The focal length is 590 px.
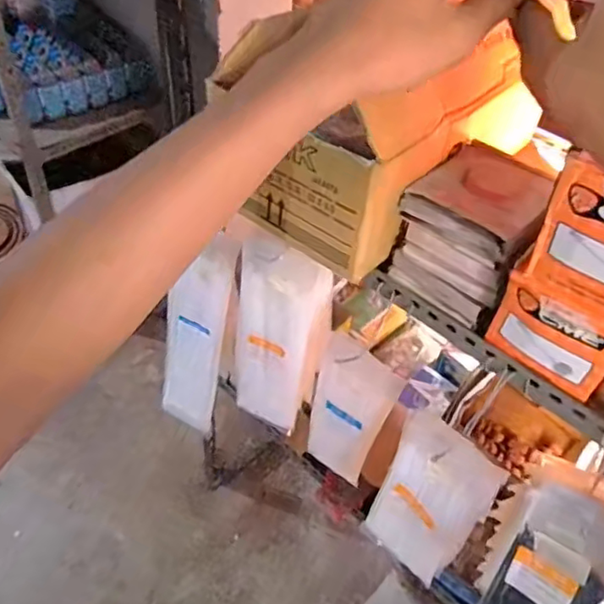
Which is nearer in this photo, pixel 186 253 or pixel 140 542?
pixel 186 253

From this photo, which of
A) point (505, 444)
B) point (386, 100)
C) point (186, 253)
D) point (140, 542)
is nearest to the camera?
point (186, 253)

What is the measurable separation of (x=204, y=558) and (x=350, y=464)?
0.87m

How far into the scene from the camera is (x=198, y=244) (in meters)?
0.30

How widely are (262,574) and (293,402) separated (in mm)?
837

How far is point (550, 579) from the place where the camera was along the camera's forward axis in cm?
60.8

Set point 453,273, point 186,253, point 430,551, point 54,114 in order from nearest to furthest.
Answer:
point 186,253 → point 453,273 → point 430,551 → point 54,114

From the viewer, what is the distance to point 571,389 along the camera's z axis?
594 millimetres

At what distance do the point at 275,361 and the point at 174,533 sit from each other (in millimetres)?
936

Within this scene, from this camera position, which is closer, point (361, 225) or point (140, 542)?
point (361, 225)

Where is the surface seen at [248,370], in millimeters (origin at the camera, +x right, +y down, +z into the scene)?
(-81, 100, 893)

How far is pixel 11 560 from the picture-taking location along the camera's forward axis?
150.5 cm

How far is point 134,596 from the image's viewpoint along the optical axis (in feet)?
4.85

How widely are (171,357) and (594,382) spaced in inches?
25.95

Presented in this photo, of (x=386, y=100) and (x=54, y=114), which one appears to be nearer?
(x=386, y=100)

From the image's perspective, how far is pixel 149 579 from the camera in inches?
59.43

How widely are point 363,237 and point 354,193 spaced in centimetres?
5.4

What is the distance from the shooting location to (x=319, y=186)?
635mm

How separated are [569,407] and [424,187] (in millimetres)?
265

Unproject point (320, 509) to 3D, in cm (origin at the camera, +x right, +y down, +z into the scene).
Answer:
(4.6, 53.6, 158.5)

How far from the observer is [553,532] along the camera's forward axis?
2.024ft

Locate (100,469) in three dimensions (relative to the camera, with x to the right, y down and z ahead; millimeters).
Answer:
(-611, 502, 1820)

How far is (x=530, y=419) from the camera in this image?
1.11m
